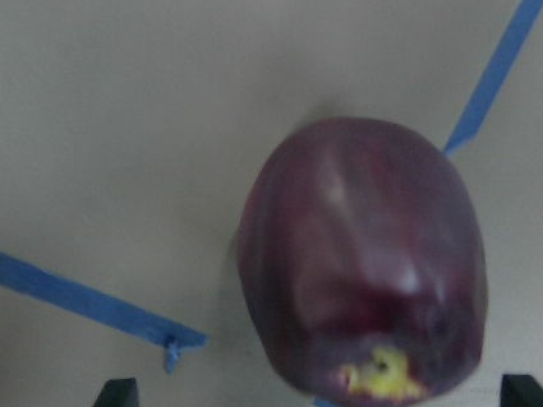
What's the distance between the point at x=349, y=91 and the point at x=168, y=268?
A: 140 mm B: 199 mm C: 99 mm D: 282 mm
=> C
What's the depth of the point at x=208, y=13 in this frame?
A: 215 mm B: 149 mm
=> A
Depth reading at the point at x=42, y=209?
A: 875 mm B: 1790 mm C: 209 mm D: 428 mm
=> C
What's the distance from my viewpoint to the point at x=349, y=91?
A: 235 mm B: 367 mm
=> A
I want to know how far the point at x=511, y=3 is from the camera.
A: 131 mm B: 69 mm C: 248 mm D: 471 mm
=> C
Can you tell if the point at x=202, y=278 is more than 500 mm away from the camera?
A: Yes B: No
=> B
